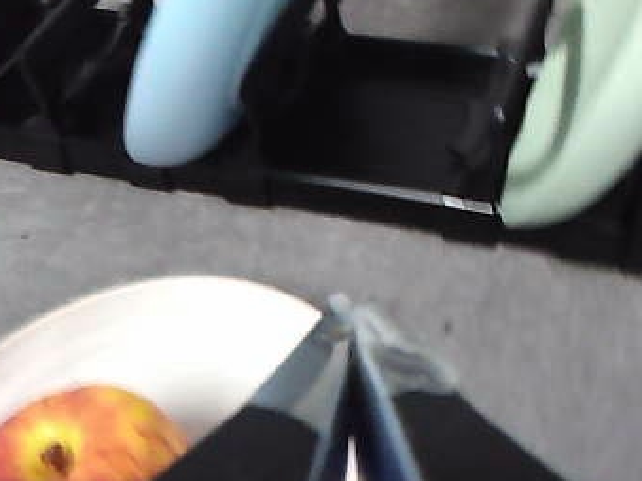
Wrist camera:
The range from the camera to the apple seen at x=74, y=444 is 276 millimeters.
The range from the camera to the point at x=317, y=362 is 109 millimeters.
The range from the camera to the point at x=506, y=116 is 327 millimeters.
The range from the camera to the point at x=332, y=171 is 411 millimeters.
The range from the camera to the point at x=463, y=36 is 463 millimeters.
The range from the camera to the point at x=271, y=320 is 345 millimeters.
